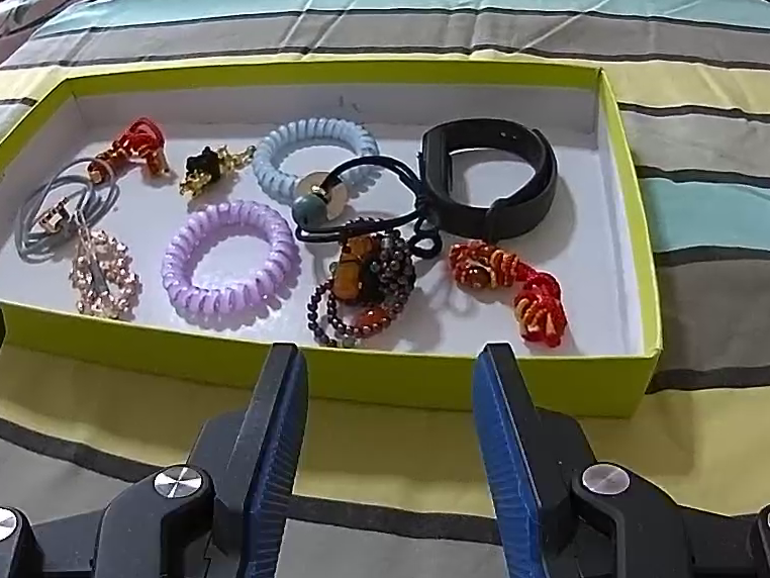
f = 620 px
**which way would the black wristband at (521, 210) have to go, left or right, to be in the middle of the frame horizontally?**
Left.

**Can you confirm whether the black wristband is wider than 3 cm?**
Yep.

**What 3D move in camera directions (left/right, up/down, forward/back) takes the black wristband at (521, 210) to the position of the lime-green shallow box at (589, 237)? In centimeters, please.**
Right by 2.8 cm, down by 1.0 cm, forward by 0.6 cm.

